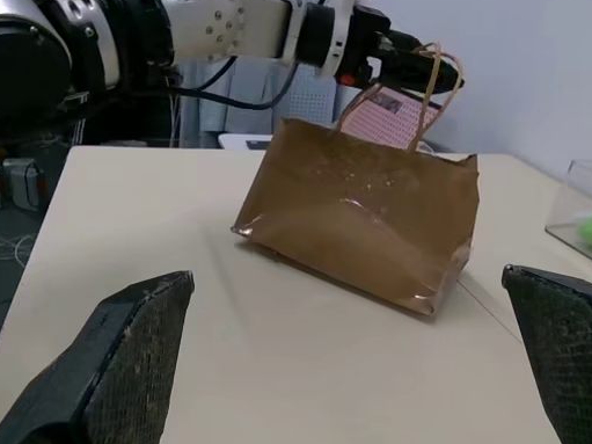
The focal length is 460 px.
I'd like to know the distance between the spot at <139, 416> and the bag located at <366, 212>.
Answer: Around 33.4 centimetres
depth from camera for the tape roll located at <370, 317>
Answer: Not in this picture
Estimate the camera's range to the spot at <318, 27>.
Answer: Around 34.6 centimetres
